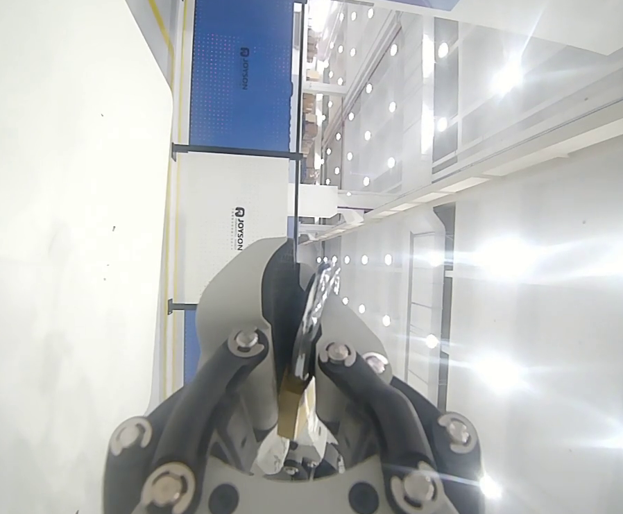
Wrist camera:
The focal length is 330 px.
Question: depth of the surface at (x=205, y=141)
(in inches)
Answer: 120.1 in

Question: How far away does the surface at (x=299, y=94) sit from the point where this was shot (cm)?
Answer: 315.6 cm

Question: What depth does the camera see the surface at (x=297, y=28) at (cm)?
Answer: 314.0 cm

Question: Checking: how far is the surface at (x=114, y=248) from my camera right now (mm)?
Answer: 412 mm

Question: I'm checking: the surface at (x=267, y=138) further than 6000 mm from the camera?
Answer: No

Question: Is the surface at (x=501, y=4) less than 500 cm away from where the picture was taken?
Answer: Yes

